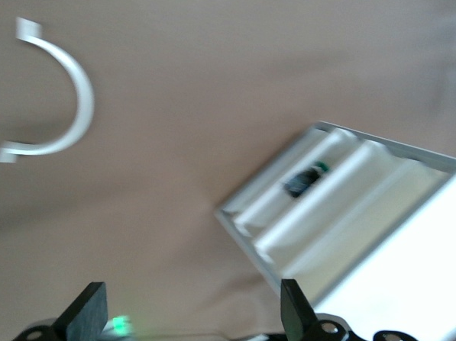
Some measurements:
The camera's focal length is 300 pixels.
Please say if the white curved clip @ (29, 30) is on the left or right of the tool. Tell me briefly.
My answer: left.
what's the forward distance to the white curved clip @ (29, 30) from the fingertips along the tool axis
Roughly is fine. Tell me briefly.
Estimated 25 cm.
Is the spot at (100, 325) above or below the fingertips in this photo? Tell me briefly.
The spot at (100, 325) appears below the fingertips in the photo.
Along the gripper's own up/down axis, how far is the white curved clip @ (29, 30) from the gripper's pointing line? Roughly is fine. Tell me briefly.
23 cm up relative to the gripper axis.
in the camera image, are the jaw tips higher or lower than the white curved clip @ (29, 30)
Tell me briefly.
In the camera image, the jaw tips appear lower than the white curved clip @ (29, 30).
